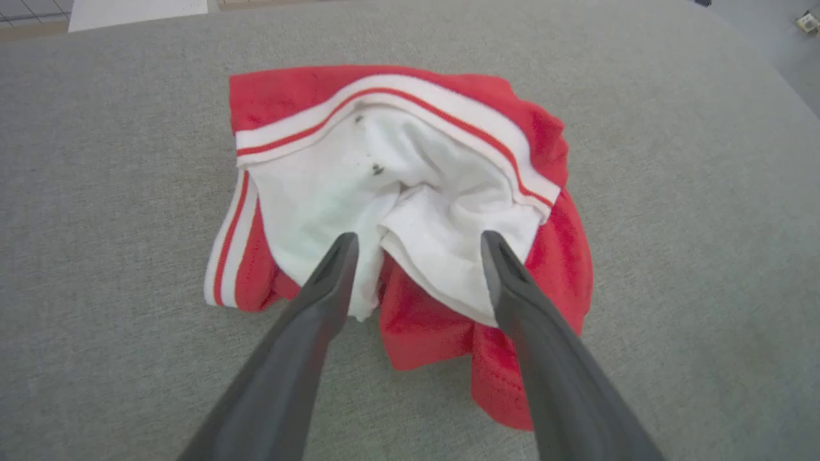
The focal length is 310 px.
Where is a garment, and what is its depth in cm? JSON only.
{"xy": [405, 155], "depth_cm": 11.1}
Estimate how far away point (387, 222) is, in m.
0.113
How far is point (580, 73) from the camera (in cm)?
27.6
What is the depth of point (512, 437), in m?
0.152
